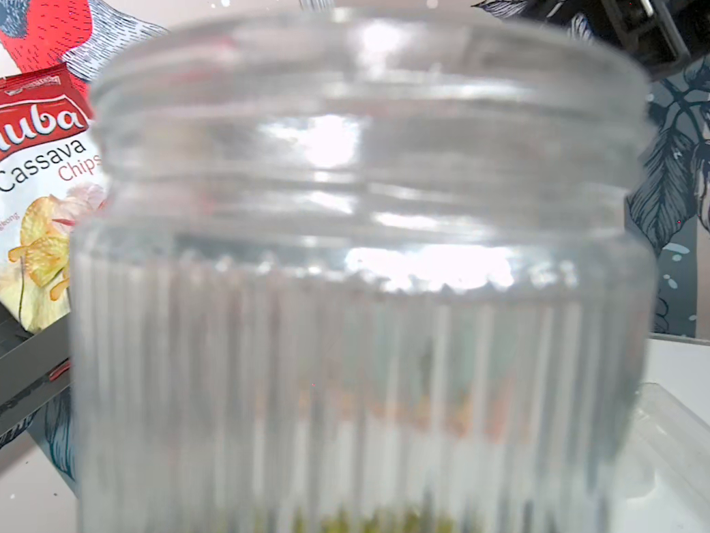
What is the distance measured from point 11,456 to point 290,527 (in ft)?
1.884

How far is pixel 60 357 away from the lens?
1.173 ft

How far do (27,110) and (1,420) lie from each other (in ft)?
0.892

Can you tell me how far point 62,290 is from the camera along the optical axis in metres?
0.385

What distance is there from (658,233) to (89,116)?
75.9cm

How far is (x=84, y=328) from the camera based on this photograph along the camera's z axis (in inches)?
2.56

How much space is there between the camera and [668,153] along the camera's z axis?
0.649 metres

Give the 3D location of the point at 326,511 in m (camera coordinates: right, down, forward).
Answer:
(-0.004, 0.031, 0.062)

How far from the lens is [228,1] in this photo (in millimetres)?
675

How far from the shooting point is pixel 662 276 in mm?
726

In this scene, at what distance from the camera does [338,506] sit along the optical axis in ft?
0.203

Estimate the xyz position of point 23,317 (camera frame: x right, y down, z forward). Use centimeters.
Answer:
(-29.5, 4.3, 38.4)

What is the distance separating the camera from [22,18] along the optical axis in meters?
0.474

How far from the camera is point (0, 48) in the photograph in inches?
18.02

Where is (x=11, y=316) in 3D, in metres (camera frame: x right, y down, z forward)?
(-0.338, 0.046, 0.424)
